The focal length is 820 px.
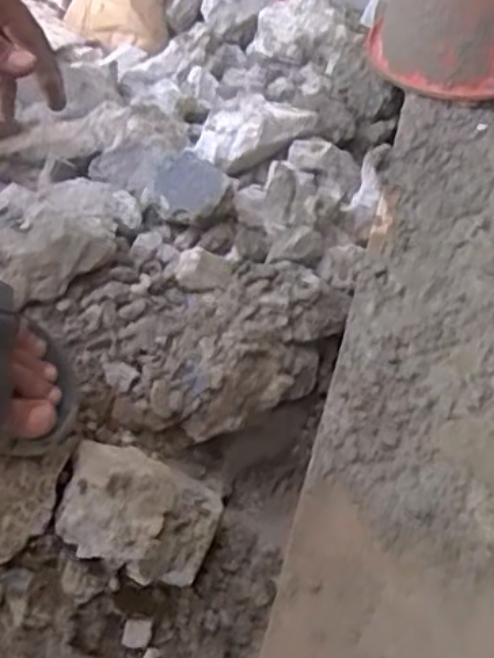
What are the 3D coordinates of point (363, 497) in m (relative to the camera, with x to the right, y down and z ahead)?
(0.093, 0.134, 0.668)

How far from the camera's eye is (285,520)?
0.791 meters

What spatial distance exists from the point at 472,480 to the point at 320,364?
0.207m

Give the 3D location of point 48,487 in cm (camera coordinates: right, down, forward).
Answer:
(-14.6, 11.6, 60.2)

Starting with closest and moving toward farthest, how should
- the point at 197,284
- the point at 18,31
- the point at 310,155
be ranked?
the point at 18,31
the point at 197,284
the point at 310,155

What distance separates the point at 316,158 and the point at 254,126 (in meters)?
0.078

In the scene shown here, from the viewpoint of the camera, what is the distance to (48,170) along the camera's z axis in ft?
2.716

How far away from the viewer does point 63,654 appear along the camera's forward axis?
609 millimetres

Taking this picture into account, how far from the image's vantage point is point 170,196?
804mm

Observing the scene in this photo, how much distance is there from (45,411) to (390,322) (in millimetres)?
335

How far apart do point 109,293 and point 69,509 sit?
20.6cm

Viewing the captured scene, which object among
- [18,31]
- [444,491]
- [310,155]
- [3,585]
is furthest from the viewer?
[310,155]

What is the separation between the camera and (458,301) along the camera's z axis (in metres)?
0.785

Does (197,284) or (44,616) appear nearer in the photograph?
(44,616)

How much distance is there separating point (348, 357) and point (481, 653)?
262 millimetres

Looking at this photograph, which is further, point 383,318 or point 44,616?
point 383,318

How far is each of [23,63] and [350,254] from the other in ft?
1.403

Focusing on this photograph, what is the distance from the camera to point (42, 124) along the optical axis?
954 millimetres

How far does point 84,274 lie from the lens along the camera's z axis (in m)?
0.726

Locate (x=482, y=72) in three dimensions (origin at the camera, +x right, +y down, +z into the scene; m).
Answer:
(0.263, -0.287, 0.918)

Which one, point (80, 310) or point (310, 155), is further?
point (310, 155)

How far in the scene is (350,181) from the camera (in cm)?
92.5

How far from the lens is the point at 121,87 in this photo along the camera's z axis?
1.116 meters
